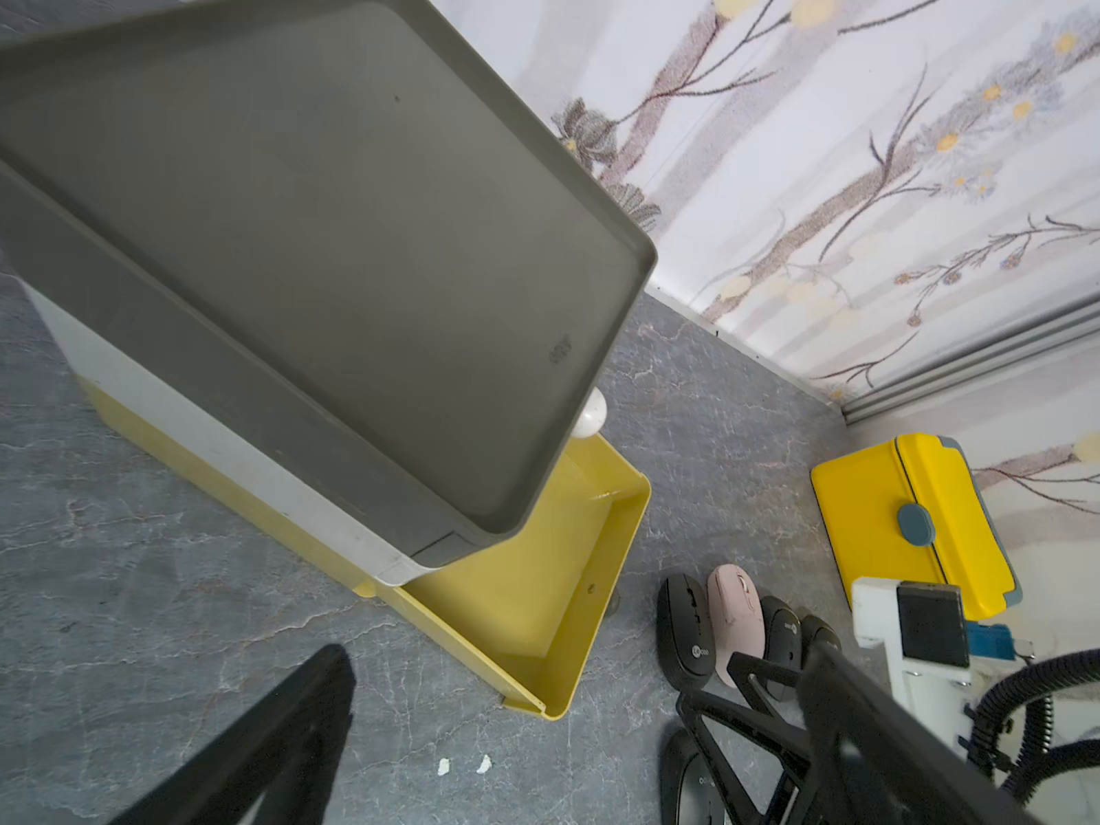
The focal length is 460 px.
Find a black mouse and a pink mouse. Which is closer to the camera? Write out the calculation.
Black mouse: at (687, 651), depth ≈ 41.8 cm
Pink mouse: at (733, 597), depth ≈ 47.6 cm
Compare the depths: 41.8 < 47.6
Answer: black mouse
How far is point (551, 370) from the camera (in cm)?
20.7
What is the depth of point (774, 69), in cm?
45.9
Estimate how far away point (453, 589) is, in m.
0.343
